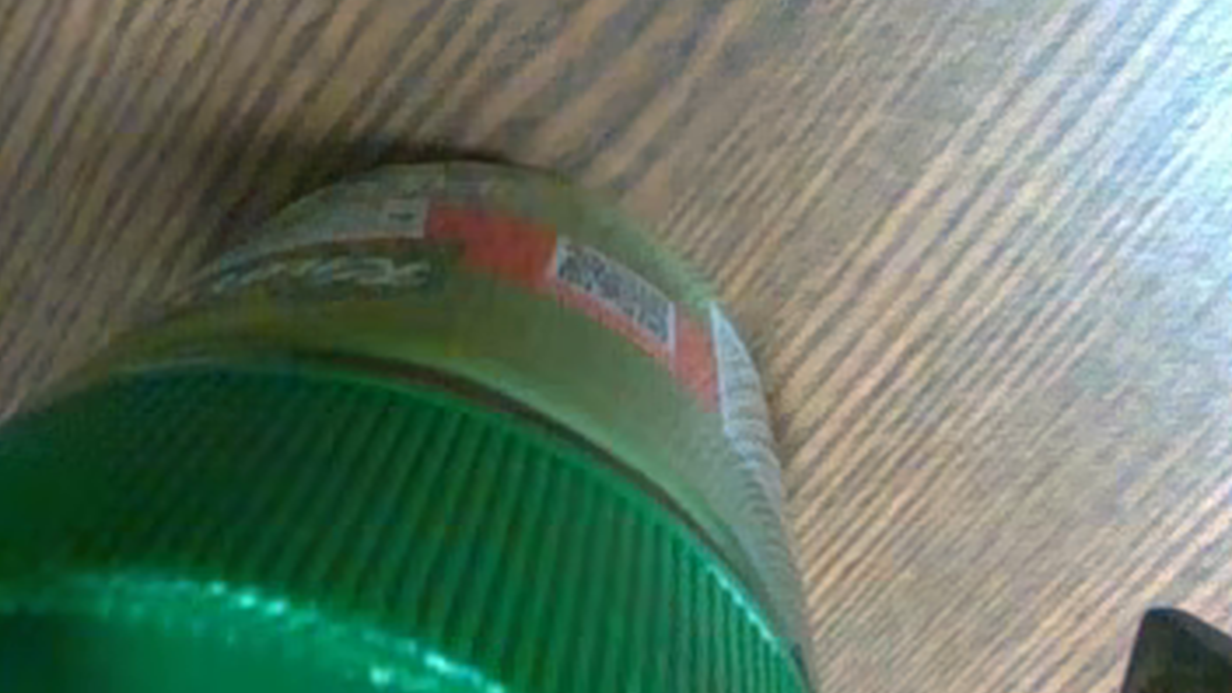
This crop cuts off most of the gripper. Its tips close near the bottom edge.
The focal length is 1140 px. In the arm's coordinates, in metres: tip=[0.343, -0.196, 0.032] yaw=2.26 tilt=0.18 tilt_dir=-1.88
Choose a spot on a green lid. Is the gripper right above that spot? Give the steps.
Green lid: pixel (320, 540)
Going straight down, the gripper lands at: (581, 459)
Offset right in the picture ≈ -0.005 m
Offset up in the picture ≈ 0.034 m, after correcting for the viewing angle (in raw pixels, the point is below the landing spot)
Picture right, in the arm's axes = (cos(yaw), sin(yaw)) = (cos(2.26), sin(2.26)) = (-0.636, 0.772)
Picture up, in the arm's axes = (-sin(yaw), cos(yaw)) = (-0.772, -0.636)
Move = offset right * picture right + offset up * picture up = -0.005 * (-0.636, 0.772) + 0.034 * (-0.772, -0.636) = (-0.023, -0.025) m
Target = tip + move = (0.343, -0.196) + (-0.023, -0.025) = (0.320, -0.221) m
Distance to move = sqrt((-0.023)^2 + (-0.025)^2) = 0.034 m
Lined up (within 0.02 m)? 0.034 >= 0.02, so no
